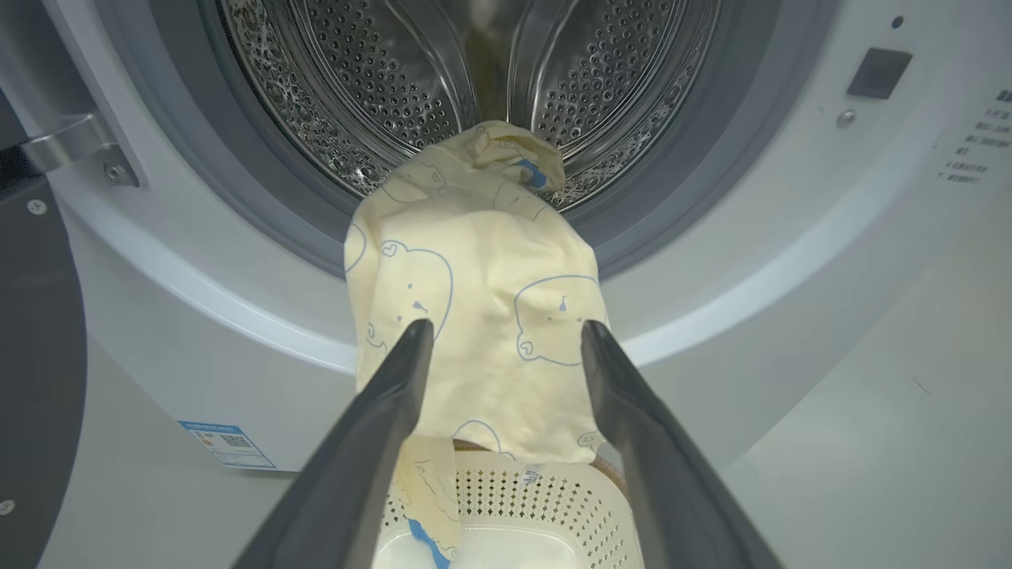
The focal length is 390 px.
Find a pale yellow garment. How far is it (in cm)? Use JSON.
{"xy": [469, 258], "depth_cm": 23.8}
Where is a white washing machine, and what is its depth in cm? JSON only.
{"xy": [813, 167], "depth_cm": 20.9}
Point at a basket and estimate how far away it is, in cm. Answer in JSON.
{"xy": [553, 522], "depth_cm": 42.7}
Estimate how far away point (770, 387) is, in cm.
33.5
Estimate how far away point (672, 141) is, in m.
0.231
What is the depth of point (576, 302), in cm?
24.8
